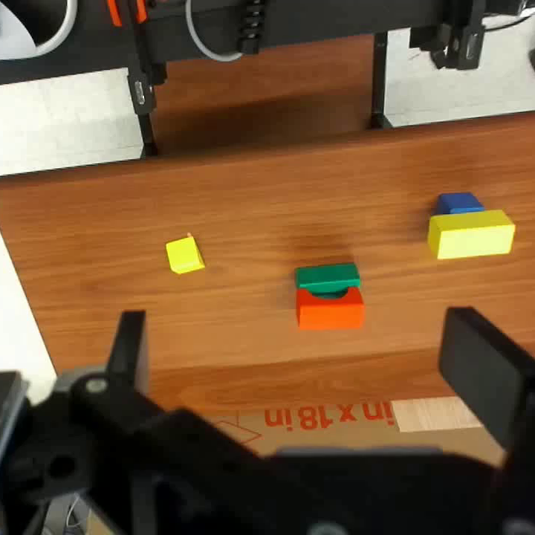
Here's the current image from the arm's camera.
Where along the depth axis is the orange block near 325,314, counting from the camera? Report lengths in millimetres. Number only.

543

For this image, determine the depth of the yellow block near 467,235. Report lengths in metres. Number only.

0.472

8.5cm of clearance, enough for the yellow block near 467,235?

Yes.

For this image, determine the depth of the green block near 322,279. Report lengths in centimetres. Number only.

55.0

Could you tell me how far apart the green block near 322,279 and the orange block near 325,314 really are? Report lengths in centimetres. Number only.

3.5

